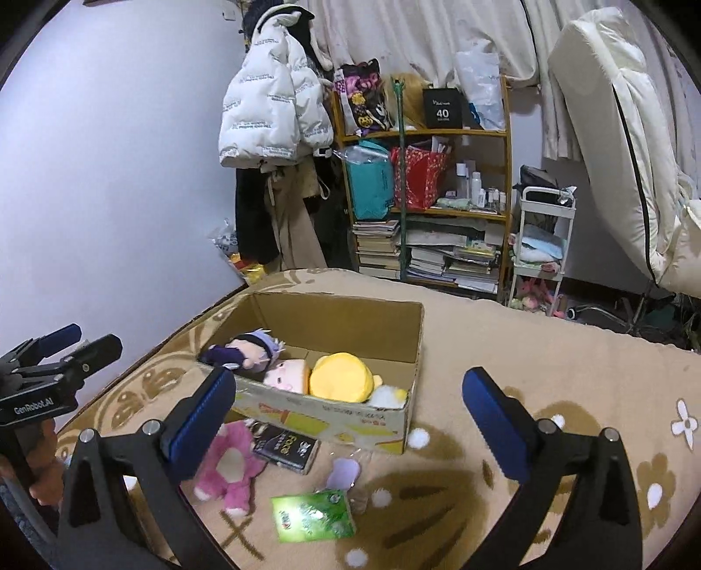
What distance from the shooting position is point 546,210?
654 millimetres

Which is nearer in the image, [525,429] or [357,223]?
[525,429]

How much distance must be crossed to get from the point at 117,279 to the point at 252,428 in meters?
1.060

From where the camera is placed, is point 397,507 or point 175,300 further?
point 175,300

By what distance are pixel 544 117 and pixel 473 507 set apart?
126.2 centimetres

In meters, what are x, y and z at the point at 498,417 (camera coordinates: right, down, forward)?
(0.049, 0.042, 0.072)

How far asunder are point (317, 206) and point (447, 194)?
0.605 metres

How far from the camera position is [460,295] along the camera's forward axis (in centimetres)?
114.9

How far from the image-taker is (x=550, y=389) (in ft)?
0.918

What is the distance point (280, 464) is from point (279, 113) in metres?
0.978

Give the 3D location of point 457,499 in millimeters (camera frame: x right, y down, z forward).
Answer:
(112, 215, 201)

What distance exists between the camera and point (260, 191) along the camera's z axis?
1076 mm

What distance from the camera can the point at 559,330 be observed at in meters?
0.373

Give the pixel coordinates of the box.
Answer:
[412,351]

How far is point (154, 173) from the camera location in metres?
0.890

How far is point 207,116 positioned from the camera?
1.009m

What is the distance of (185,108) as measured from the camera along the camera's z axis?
89.8 centimetres

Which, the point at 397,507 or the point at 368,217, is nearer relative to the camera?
the point at 397,507
